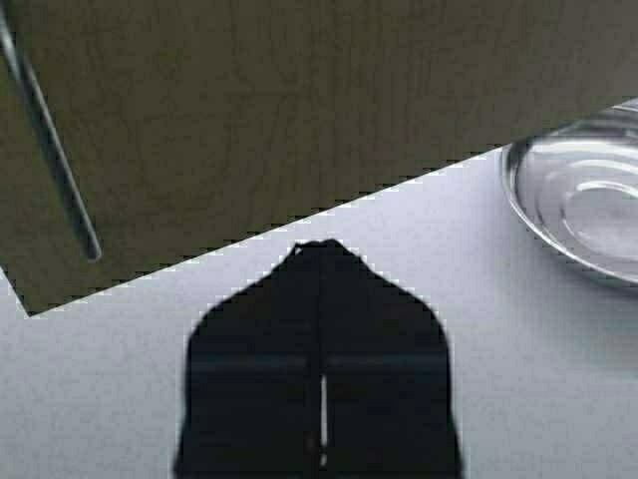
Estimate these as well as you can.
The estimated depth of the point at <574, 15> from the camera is 358 millimeters.
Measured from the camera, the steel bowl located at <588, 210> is 771 millimeters away.
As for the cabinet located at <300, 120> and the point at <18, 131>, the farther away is the cabinet located at <300, 120>.
